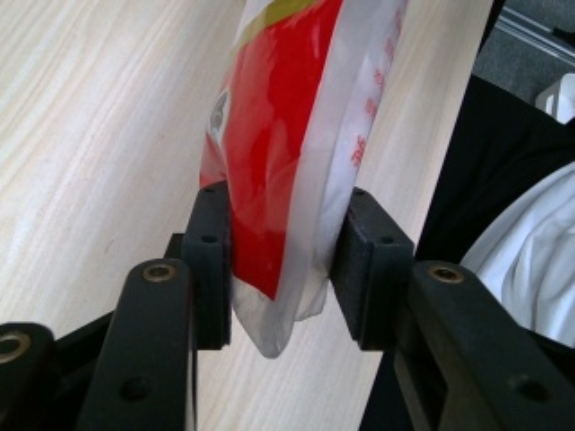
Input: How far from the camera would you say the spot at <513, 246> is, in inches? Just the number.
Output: 13
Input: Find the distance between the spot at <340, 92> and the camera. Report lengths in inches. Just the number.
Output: 3
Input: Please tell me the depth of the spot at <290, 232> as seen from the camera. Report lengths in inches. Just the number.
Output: 3
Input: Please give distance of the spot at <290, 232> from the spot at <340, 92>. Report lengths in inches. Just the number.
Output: 1
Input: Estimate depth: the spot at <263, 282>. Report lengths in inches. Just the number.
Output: 3
